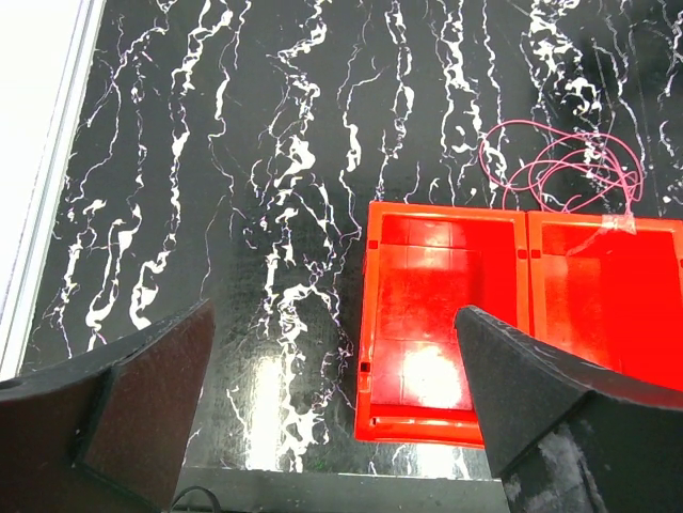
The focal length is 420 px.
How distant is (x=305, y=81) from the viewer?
440 millimetres

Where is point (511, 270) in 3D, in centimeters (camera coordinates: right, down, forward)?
(12.8, 0.8, 31.5)

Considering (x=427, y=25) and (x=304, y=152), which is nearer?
(x=304, y=152)

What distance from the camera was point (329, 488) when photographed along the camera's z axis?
345 millimetres

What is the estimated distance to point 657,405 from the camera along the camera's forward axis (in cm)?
6.3

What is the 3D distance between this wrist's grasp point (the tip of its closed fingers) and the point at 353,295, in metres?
0.232

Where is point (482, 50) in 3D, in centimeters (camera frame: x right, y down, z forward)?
(15.2, -22.8, 44.8)

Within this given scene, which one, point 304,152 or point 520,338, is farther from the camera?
point 304,152

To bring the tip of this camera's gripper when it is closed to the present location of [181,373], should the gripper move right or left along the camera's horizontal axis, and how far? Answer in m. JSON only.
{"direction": "left", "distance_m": 0.044}

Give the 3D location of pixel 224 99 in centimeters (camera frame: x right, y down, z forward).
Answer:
(-12.4, -16.9, 43.5)

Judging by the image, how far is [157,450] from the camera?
10.2cm

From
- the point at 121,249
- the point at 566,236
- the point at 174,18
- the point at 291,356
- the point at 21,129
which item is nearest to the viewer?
the point at 566,236

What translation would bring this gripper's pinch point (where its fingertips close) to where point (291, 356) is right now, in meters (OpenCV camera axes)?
(-0.043, 0.065, 0.218)

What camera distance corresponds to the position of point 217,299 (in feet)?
1.250

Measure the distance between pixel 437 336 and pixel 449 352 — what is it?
0.058ft

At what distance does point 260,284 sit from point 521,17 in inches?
16.09

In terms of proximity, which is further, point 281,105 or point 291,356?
point 281,105

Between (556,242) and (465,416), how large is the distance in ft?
0.532

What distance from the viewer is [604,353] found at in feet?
1.189

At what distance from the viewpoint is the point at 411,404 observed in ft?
1.168

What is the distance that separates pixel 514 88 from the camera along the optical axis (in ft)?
1.430

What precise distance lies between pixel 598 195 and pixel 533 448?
38.7 centimetres

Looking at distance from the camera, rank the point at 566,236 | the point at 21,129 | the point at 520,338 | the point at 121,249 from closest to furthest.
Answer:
1. the point at 520,338
2. the point at 566,236
3. the point at 121,249
4. the point at 21,129

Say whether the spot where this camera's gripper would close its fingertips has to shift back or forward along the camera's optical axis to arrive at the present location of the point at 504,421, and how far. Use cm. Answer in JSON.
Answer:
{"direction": "back", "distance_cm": 4.0}

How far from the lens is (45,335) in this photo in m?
0.374

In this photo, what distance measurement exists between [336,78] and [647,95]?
0.327 meters

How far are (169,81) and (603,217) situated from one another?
0.435 metres
